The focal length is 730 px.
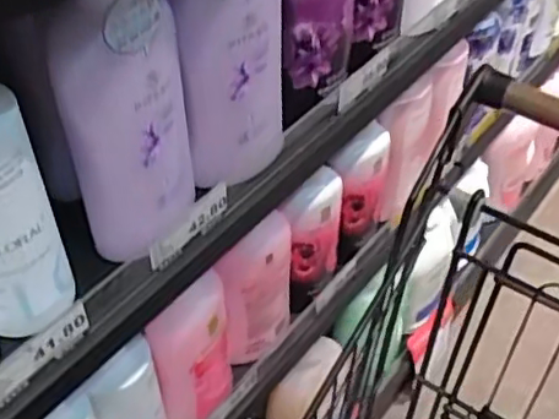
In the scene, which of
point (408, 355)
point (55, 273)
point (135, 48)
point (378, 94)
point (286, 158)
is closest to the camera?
point (135, 48)

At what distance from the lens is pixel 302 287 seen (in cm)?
93.2

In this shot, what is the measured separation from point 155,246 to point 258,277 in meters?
0.23

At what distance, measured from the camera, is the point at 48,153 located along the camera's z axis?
599 millimetres

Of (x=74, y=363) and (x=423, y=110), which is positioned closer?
(x=74, y=363)

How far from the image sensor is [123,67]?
483 millimetres

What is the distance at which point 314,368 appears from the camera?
101.1 centimetres

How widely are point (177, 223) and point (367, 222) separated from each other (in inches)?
17.15

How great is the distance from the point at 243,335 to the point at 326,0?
1.334ft

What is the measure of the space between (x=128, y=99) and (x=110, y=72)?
0.03m

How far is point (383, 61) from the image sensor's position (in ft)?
2.51

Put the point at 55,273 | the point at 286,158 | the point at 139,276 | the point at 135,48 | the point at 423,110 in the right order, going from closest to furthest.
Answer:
the point at 135,48 < the point at 55,273 < the point at 139,276 < the point at 286,158 < the point at 423,110

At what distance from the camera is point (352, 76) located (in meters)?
0.73

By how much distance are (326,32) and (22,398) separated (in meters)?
0.40

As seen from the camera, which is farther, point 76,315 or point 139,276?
point 139,276

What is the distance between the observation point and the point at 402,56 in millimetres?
815

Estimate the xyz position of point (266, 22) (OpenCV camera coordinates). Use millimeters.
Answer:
(-10, -144, 566)

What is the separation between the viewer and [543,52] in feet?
4.58

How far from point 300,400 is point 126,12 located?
68.1 cm

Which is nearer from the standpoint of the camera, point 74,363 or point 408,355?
point 74,363

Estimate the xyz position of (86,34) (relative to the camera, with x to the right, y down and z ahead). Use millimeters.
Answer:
(-123, -111, 467)

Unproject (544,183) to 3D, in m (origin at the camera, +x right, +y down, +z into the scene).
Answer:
(0.609, -0.060, 1.679)

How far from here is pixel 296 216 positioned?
0.84 m
